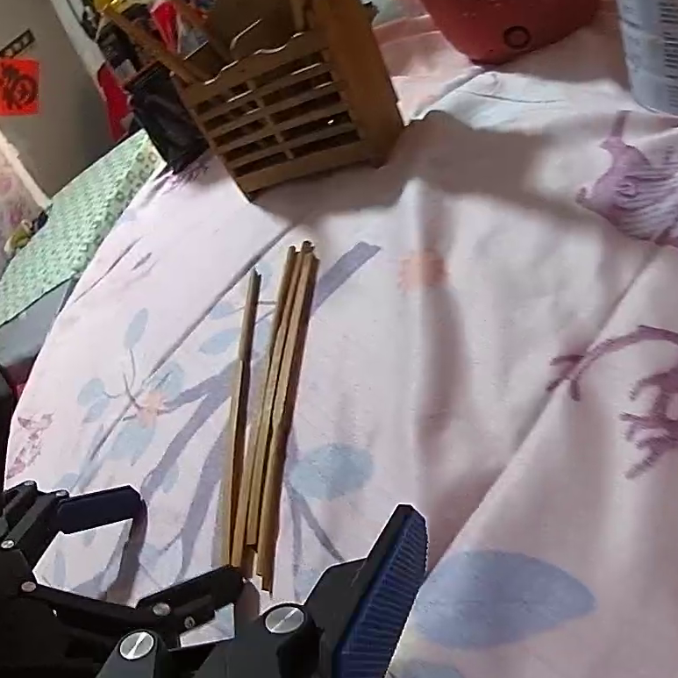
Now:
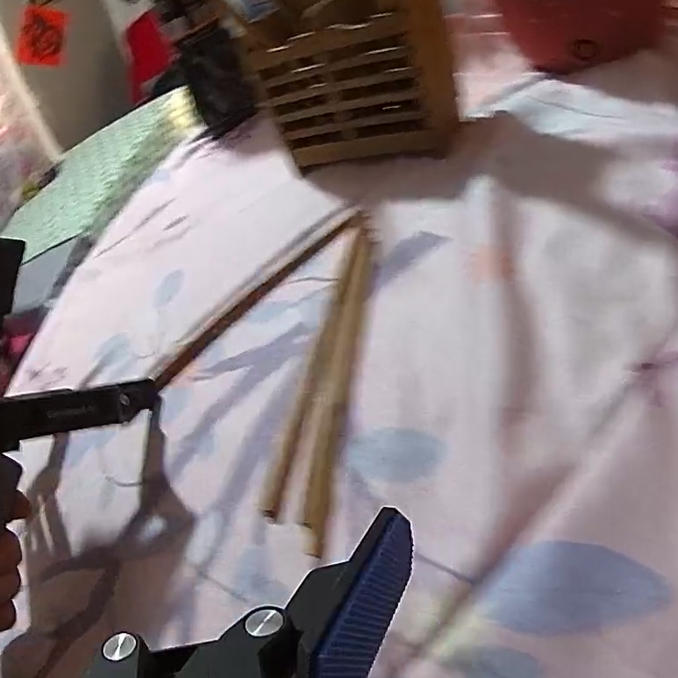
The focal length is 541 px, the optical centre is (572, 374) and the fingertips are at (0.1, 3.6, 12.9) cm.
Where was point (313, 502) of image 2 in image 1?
[263, 523]
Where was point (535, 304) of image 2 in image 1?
[462, 307]
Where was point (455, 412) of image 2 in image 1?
[383, 425]
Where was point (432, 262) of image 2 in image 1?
[367, 274]
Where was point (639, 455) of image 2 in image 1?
[560, 455]
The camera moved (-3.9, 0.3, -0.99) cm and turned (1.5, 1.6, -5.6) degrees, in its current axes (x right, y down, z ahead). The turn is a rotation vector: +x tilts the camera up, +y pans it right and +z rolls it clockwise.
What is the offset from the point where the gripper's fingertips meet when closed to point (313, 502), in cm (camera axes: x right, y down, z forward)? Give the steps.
In image 1: (263, 523)
Lens distortion: too large to triangulate
Depth ≈ 21.1 cm
Right of the camera ≈ -11.2 cm
Down from the camera ≈ 5.5 cm
From the fingertips = (right, down, depth) − fingertips = (-11.2, 5.5, 21.1) − (0.1, 3.6, 12.9) = (-11.3, 1.9, 8.2) cm
Is that point where the fingertips would close? no
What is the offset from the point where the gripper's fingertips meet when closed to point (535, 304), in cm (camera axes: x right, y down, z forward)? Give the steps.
In image 1: (462, 307)
Lens distortion: small
Corrected for the turn = (462, 307) rotated by (-1.5, -1.6, 5.6) degrees = (453, 310)
Shift in x = 453 − 535 = -82 px
Pixels from centre = 453 − 572 = -119 px
Depth = (focal length × move right − pixels from centre × move ahead) / shift = (541 × (-3.9) − (-119) × (-0.99)) / (-82) = (-2109.9 − 117.81) / (-82) = -2227.71 / (-82) = 27.2 cm
Right of the camera = (x − centre x) × depth / focal length = (535 − 572) × 27.2 / 541 = -1.9 cm
Down from the camera = (y − centre y) × depth / focal length = (304 − 374) × 27.2 / 541 = -3.5 cm
From the fingertips = (right, down, depth) − fingertips = (-1.9, -3.5, 27.2) − (0.1, 3.6, 12.9) = (-2.0, -7.1, 14.3) cm
Is that point where the fingertips would close? no
